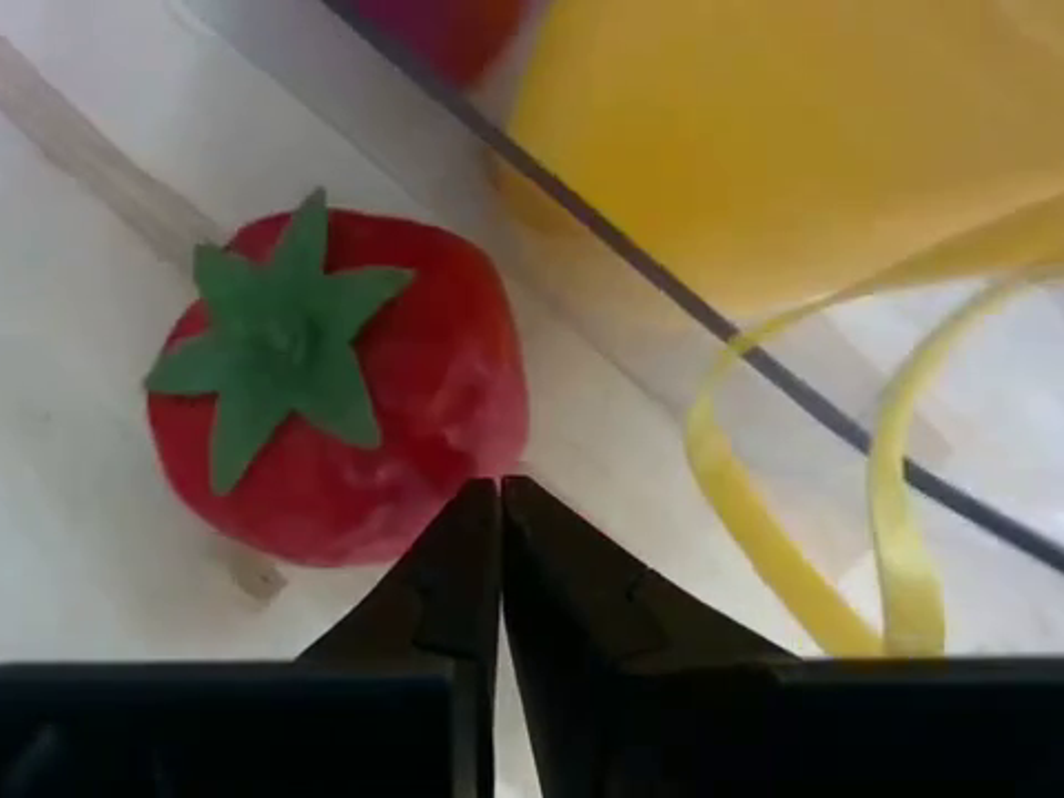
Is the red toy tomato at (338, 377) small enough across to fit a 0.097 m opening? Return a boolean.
True
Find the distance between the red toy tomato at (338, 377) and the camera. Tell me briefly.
The red toy tomato at (338, 377) appears at a camera distance of 0.106 m.
